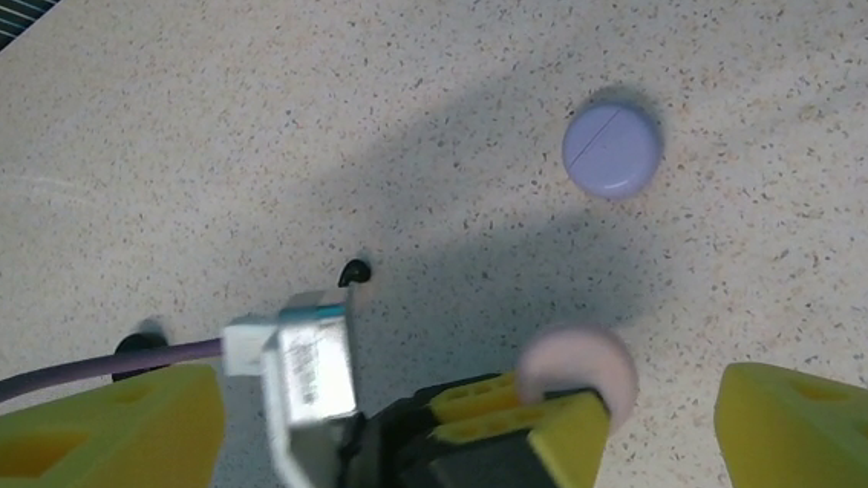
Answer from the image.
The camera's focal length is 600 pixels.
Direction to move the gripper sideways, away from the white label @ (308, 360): right.
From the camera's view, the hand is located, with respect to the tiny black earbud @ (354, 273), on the right.
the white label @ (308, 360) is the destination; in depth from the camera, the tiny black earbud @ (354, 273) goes closer
